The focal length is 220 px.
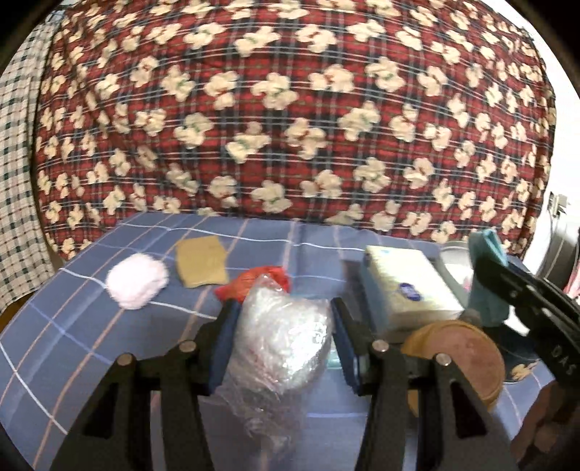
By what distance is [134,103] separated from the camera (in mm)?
306

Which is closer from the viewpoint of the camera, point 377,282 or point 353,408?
point 353,408

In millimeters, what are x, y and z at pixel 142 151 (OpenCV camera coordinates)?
(-305, -207, 375)

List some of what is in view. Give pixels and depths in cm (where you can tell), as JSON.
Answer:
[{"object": "tan sponge", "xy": [201, 265], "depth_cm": 24.3}, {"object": "crumpled clear plastic bag", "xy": [283, 341]}]

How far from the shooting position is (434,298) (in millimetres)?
186

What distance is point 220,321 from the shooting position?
0.094m

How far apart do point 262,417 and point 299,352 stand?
4.1cm

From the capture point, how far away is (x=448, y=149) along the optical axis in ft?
1.134

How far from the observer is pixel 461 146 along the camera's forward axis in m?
0.338

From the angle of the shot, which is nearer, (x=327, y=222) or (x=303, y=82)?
(x=303, y=82)

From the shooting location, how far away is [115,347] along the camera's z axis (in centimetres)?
15.3

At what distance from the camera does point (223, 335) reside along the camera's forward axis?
87 mm

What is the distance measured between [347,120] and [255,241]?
270 millimetres

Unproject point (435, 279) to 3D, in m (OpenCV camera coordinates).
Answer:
(0.178, 0.037, 0.214)

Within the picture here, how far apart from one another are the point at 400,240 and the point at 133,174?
0.635 metres

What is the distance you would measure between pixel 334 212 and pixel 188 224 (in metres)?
0.293

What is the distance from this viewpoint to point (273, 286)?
0.380 ft

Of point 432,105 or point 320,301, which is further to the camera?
point 432,105
